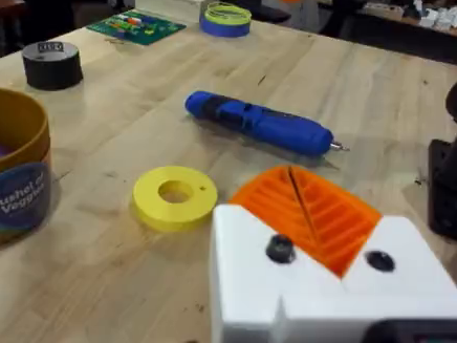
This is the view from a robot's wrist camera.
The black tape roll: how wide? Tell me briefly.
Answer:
It measures about 0.081 m.
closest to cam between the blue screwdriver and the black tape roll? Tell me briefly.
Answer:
Should be the blue screwdriver.
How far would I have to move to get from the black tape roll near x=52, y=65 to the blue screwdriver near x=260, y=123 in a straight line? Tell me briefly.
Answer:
That's roughly 0.321 m.
